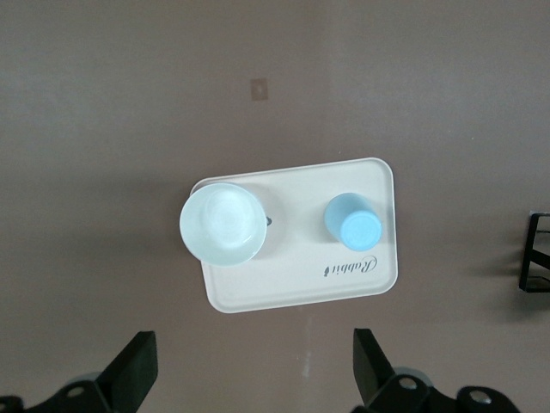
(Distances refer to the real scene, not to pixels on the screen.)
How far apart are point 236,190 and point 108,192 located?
0.20 meters

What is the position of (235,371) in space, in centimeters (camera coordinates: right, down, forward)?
(-7.3, 27.5, 56.8)

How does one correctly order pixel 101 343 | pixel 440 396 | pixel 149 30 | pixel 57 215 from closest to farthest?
pixel 440 396 → pixel 149 30 → pixel 57 215 → pixel 101 343

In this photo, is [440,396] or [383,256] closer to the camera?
[440,396]

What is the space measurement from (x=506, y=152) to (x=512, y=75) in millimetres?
110

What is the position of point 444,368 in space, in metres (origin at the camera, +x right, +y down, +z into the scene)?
(0.292, 0.277, 0.578)

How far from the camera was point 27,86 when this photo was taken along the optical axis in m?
0.46

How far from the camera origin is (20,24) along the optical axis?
0.45m

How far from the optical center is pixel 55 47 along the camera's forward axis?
453 mm

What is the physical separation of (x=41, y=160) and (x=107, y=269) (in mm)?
188

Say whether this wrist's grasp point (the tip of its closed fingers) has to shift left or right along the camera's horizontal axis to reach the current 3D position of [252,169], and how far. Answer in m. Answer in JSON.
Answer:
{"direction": "left", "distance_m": 0.027}

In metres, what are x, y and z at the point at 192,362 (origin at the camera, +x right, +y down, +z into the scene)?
(-0.144, 0.258, 0.562)

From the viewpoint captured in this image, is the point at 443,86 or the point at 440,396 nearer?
the point at 440,396

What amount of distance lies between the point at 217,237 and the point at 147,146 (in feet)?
0.55

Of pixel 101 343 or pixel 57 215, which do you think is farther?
pixel 101 343

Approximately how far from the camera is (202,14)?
448mm

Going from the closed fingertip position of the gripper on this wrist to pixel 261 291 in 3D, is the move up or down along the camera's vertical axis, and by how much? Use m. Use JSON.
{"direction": "down", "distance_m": 0.068}

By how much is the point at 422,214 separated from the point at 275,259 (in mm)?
240

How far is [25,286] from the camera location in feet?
1.72

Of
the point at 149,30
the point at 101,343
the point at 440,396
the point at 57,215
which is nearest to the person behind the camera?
the point at 440,396

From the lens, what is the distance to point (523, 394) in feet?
1.94

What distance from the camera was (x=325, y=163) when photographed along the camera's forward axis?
1.627 ft

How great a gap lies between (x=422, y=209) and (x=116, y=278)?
0.49 m

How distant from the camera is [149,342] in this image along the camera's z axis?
0.470ft

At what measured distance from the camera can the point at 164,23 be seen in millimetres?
450

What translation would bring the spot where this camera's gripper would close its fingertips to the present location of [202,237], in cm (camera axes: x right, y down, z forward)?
(-9.9, -2.3, 32.1)

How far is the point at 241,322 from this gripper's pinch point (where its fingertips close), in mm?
407
